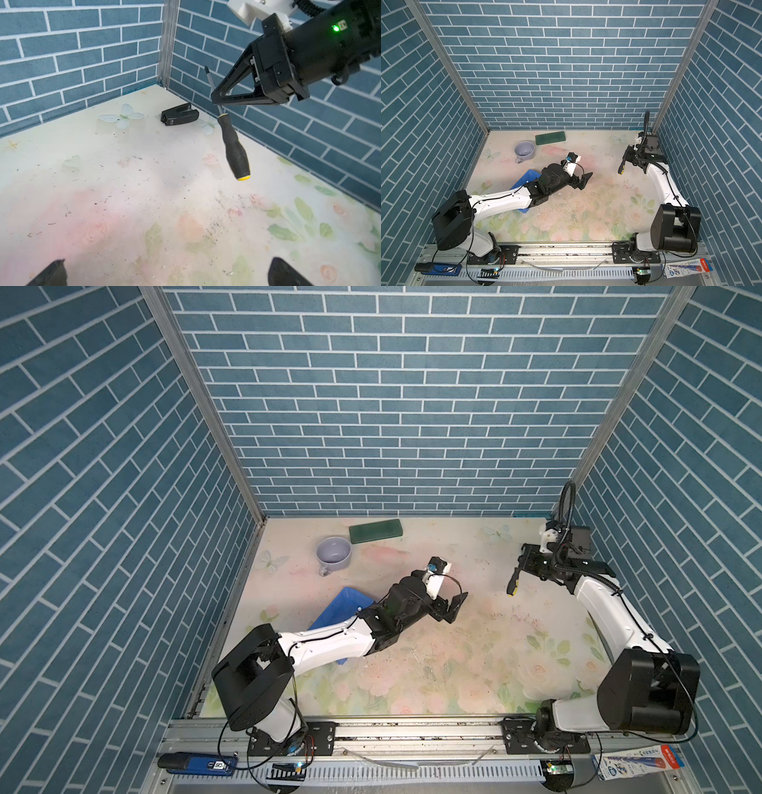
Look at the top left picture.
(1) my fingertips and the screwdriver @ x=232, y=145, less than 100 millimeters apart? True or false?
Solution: False
